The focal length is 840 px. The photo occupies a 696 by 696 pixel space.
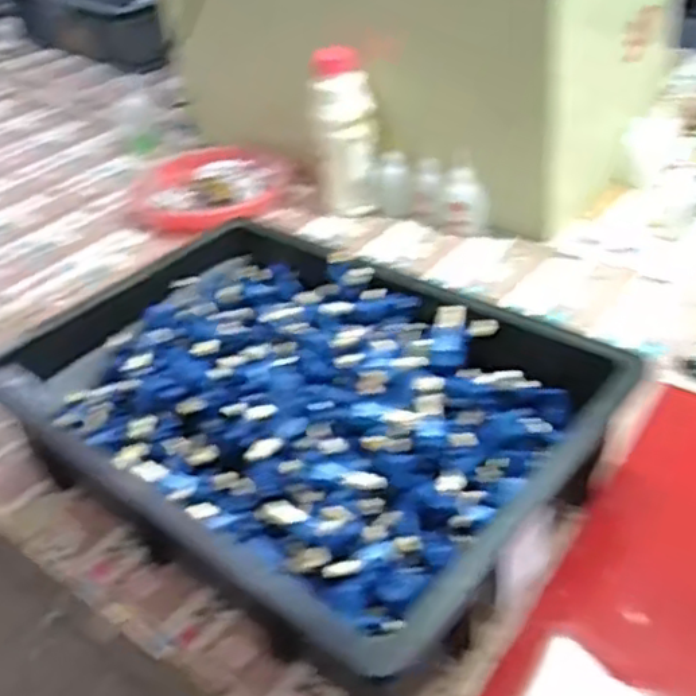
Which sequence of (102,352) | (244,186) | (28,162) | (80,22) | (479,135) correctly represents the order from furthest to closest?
(80,22) > (28,162) > (244,186) > (479,135) > (102,352)

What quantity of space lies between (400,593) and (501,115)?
55.0 cm

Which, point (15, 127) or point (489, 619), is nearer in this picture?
point (489, 619)

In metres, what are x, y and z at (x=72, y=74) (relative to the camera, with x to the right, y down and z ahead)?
(-0.498, -0.493, 1.501)

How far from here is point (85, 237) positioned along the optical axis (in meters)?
1.041

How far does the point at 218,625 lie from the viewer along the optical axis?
56.6 cm

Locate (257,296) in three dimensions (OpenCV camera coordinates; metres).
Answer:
(-0.083, -0.047, 0.770)

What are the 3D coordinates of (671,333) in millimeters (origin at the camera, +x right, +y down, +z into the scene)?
(291, -13, 750)

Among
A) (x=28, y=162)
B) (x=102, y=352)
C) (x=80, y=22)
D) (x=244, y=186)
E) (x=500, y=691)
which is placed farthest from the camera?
(x=80, y=22)

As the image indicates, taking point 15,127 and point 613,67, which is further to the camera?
point 15,127

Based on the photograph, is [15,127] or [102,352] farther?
[15,127]

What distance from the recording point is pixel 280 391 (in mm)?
620

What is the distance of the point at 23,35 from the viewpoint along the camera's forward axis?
5.386ft

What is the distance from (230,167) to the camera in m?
1.076

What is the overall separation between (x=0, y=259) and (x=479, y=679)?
0.768 meters

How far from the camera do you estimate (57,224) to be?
1.083 m

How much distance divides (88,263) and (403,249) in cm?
36.6

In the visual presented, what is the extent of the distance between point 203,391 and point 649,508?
33.9 cm

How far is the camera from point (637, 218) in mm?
904

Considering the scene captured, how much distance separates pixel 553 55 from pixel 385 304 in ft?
1.028

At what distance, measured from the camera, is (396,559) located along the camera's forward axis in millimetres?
541

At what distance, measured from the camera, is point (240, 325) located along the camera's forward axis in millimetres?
703

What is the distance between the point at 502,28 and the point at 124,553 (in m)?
0.613
